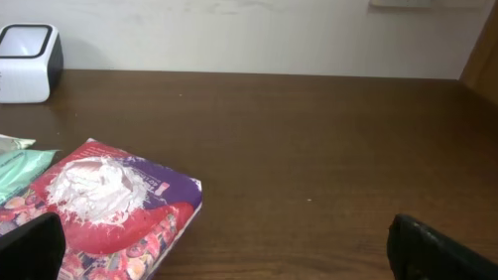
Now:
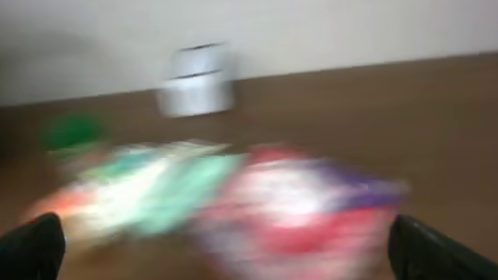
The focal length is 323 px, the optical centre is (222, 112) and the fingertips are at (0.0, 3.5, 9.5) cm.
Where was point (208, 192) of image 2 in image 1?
[9, 191]
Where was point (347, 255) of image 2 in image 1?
[158, 250]
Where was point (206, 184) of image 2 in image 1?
[8, 181]
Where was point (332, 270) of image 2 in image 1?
[138, 267]
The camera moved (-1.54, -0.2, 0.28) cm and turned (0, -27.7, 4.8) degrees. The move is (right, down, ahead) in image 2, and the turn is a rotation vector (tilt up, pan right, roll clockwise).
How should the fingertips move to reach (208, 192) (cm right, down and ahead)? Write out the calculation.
Same point in image 1: (9, 191)
Lens distortion: small, but there's too little parallax to triangulate reliably
Estimated depth ~ 34.0 cm
Right of the camera = (x - centre x) * depth / focal length = (208 - 222) * 34.0 / 323 = -1.5 cm
Down from the camera = (y - centre y) * depth / focal length = (192 - 112) * 34.0 / 323 = 8.4 cm
From the fingertips = (right, down, depth) - fingertips = (-1.5, 8.4, 34.0) - (0.0, 3.5, 9.5) = (-1.5, 4.9, 24.5) cm
Between the fingers? no
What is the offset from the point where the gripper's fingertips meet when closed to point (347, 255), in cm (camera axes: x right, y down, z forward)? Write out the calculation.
Same point in image 1: (158, 250)
Lens distortion: small, but there's too little parallax to triangulate reliably
Estimated depth ~ 21.5 cm
Right of the camera = (x - centre x) * depth / focal length = (347 - 222) * 21.5 / 323 = 8.3 cm
Down from the camera = (y - centre y) * depth / focal length = (255 - 112) * 21.5 / 323 = 9.5 cm
From the fingertips = (right, down, depth) - fingertips = (8.3, 9.5, 21.5) - (0.0, 3.5, 9.5) = (8.3, 6.0, 12.0) cm
Between the fingers? no
